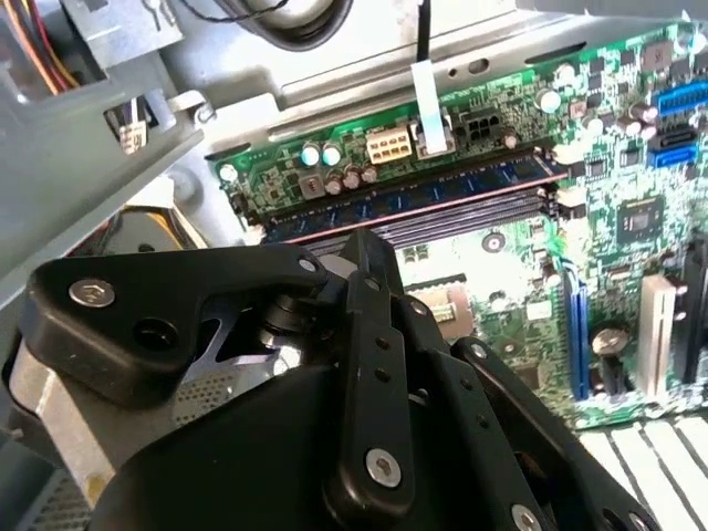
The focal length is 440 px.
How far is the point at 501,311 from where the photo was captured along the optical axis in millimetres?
250

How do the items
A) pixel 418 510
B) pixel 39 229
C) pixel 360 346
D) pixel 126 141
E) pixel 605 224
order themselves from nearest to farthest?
pixel 418 510
pixel 360 346
pixel 39 229
pixel 126 141
pixel 605 224

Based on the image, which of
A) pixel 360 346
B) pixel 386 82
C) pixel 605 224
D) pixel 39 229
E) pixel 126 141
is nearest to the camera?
pixel 360 346

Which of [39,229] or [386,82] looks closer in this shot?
[39,229]

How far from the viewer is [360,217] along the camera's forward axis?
0.625 feet

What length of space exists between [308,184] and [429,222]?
62mm

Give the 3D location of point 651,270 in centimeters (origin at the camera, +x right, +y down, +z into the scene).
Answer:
(15.9, 0.3, 23.2)

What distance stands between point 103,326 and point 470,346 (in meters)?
0.09

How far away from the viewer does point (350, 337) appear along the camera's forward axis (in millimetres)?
90

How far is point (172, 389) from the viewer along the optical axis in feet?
0.23

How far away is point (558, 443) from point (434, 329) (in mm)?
40

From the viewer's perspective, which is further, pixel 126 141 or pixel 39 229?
pixel 126 141

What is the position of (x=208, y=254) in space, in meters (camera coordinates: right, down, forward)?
(-0.031, -0.002, 0.095)

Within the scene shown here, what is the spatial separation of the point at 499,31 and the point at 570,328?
6.29 inches

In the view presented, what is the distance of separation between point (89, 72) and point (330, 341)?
6.46 inches

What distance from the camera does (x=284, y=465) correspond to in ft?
0.21

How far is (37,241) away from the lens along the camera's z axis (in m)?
0.11

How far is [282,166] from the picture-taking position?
21.0 centimetres

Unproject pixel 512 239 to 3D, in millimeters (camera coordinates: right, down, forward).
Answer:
(83, -13, 226)

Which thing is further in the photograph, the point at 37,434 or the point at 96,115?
the point at 96,115

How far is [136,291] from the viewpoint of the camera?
0.07m

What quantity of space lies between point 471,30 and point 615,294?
0.524 feet

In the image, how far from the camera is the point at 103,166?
0.14 meters
